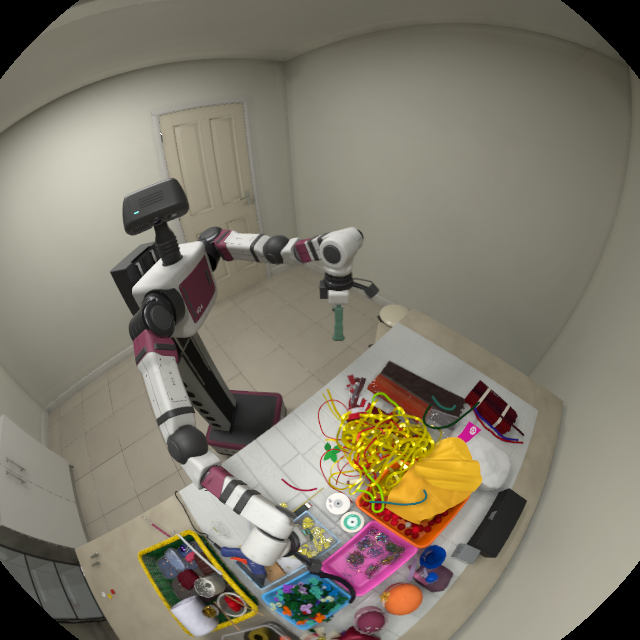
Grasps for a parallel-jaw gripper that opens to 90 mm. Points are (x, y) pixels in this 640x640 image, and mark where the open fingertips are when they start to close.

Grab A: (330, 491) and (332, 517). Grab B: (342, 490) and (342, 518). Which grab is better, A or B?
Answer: A

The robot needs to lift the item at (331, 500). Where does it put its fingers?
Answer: [[334, 516], [340, 492]]

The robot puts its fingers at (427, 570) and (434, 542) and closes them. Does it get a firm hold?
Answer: Yes

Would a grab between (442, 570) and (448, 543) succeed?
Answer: No

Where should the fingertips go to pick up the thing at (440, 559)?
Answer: [[424, 570], [437, 542]]

